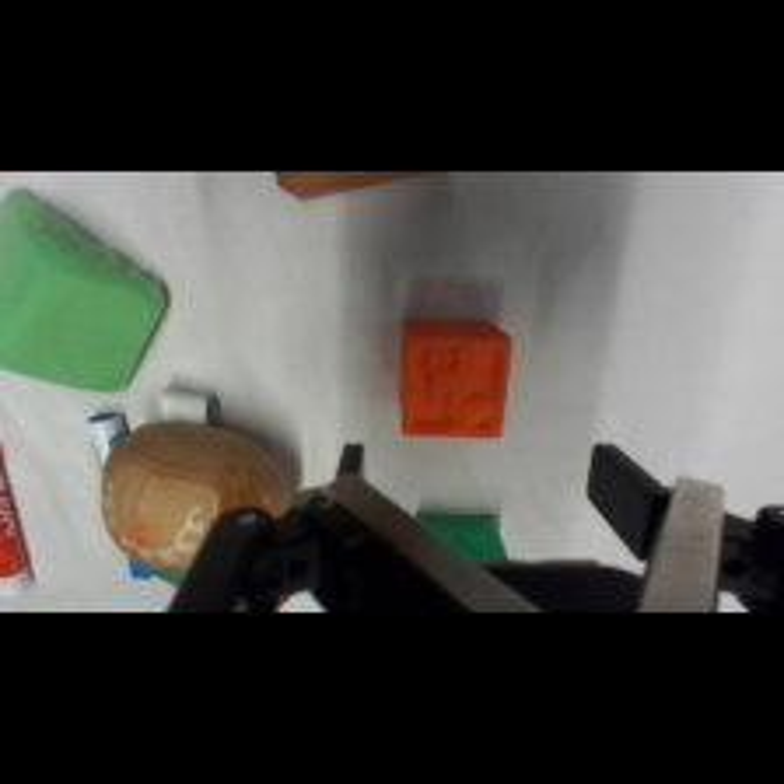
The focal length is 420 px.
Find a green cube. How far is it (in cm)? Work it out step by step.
Pixel: (75, 313)
Edge pixels: (25, 373), (93, 239)
Apparent size = sqrt((93 - 25)^2 + (373 - 239)^2) = 150 px
Actual size: about 8.1 cm
Distance from the camera = focal length * actual size / apparent size = 420 * 8.1 / 150 = 22.7 cm
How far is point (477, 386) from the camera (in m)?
0.213
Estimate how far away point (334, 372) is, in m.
0.265
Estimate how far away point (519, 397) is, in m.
0.269
